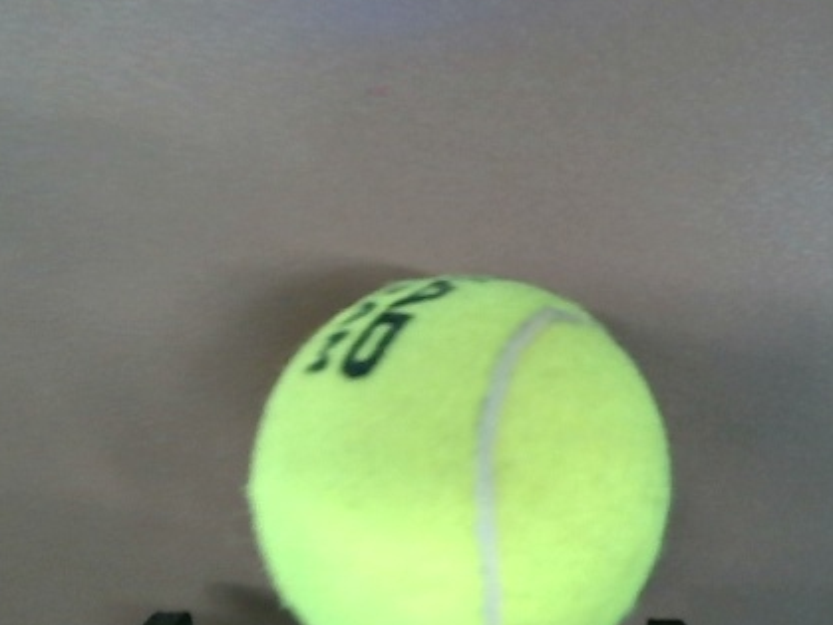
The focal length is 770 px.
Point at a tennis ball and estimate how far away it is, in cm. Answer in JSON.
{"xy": [460, 486], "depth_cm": 10.8}
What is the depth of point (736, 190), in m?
0.154
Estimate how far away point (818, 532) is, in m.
0.171
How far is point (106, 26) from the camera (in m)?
0.139
